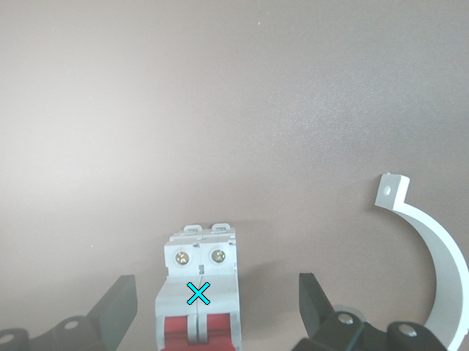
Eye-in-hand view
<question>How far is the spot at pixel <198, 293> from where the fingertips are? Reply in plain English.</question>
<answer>The spot at pixel <198, 293> is located 1.6 in from the end effector's fingertips.</answer>
